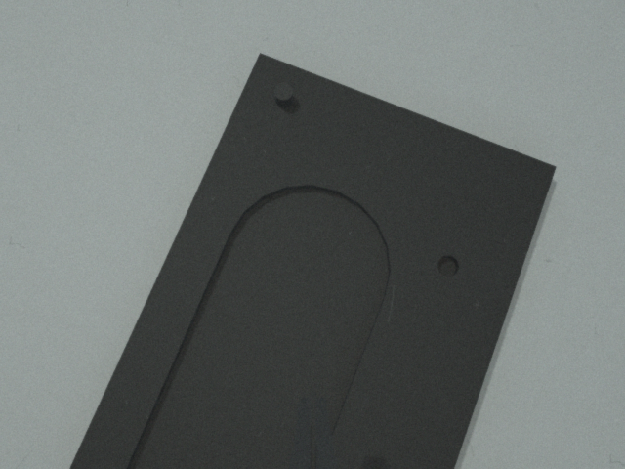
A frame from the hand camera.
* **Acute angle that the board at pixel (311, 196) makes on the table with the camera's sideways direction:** 68°
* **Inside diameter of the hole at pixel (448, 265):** 0.6 cm
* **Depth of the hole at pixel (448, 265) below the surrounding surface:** 0.4 cm
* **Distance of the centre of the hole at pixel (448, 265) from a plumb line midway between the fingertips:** 5.7 cm
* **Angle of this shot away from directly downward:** 11°
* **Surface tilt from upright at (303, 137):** 90°
